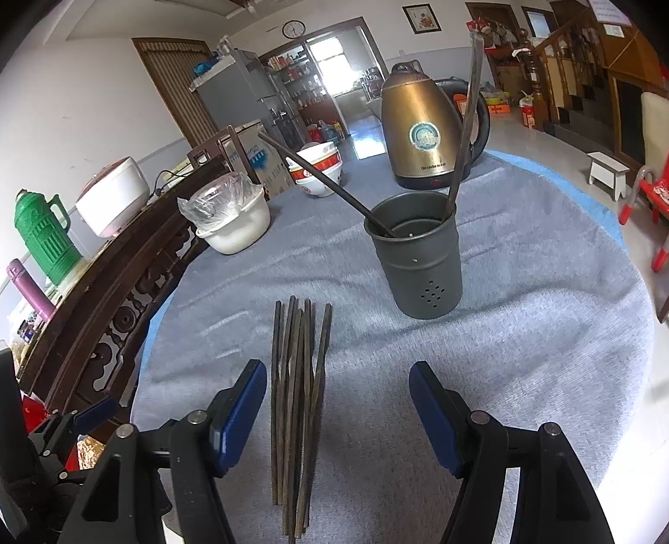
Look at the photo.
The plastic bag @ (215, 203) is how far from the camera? 493 millimetres
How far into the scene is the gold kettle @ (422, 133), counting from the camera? 385 millimetres
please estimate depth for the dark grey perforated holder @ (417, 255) 200 millimetres
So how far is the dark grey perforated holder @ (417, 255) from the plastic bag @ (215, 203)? 440 millimetres
